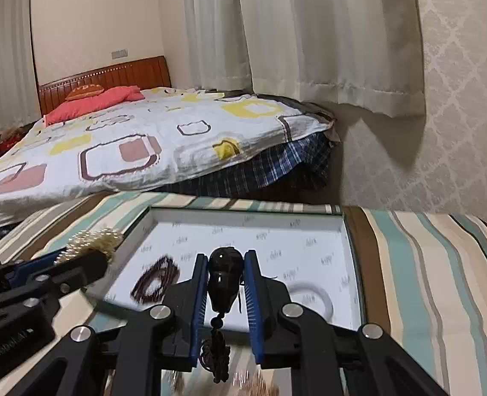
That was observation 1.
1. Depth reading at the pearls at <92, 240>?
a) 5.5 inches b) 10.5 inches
a
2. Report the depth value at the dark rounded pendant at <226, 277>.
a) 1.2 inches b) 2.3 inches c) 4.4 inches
c
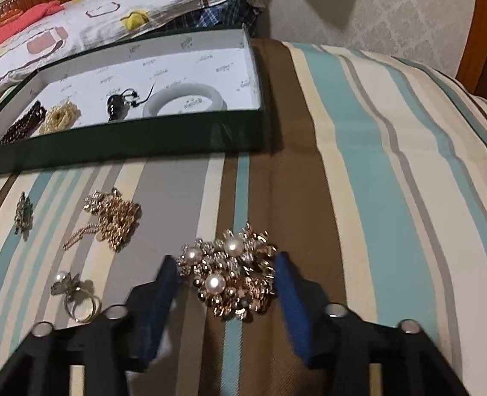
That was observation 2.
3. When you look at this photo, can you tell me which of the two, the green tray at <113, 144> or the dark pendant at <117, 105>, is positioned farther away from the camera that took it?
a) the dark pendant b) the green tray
a
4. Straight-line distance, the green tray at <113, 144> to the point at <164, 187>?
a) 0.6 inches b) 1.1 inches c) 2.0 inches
c
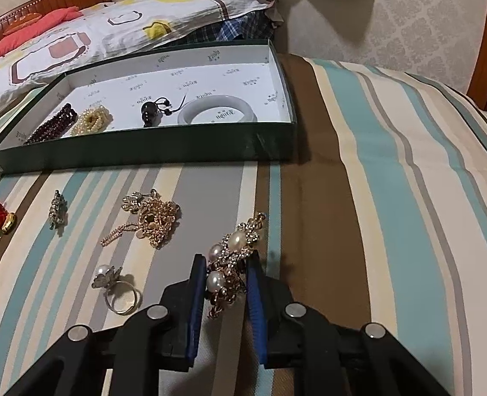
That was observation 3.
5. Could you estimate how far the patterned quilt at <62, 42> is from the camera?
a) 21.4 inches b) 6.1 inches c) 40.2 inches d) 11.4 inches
a
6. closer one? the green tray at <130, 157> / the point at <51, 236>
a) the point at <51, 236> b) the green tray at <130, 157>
a
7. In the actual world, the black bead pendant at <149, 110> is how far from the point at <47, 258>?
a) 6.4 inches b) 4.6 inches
a
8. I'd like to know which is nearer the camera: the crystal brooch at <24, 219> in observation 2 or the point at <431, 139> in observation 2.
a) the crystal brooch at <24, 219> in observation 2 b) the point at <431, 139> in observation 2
a
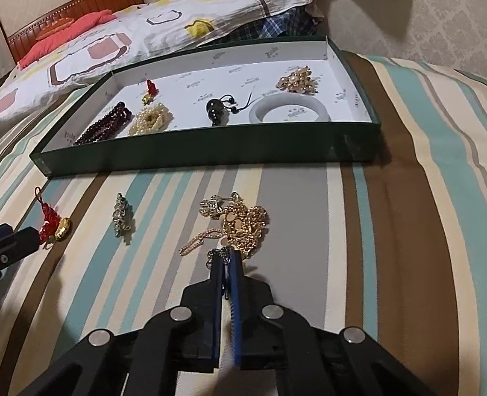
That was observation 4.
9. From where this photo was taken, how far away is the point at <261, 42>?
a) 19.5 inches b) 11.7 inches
b
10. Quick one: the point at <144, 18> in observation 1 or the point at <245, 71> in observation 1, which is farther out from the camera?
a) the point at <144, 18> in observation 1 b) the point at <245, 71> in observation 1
a
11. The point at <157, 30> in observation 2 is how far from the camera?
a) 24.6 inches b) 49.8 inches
a
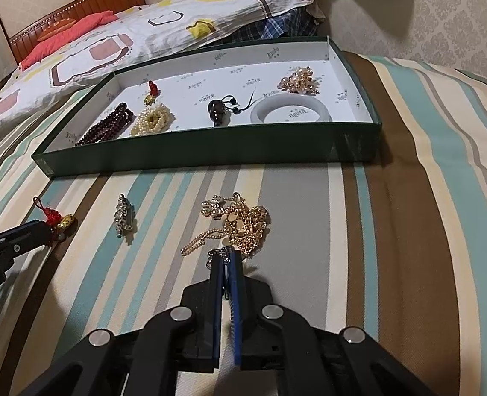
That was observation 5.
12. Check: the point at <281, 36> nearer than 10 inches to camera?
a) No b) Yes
a
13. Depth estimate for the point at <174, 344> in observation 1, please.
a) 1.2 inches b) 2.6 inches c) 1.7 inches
b
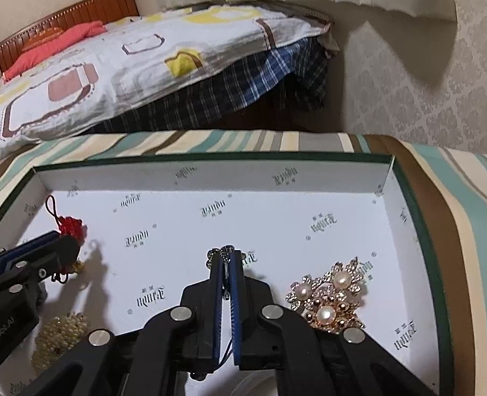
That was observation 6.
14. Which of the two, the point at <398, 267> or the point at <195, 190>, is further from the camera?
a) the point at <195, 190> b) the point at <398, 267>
a
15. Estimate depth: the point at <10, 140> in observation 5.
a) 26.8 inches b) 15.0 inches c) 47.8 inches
b
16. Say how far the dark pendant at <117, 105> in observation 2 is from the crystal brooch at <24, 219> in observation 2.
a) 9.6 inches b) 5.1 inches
b
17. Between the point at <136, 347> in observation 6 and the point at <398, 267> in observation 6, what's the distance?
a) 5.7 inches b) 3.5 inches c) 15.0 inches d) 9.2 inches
a
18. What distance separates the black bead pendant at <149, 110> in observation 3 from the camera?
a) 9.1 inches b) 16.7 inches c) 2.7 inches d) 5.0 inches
a
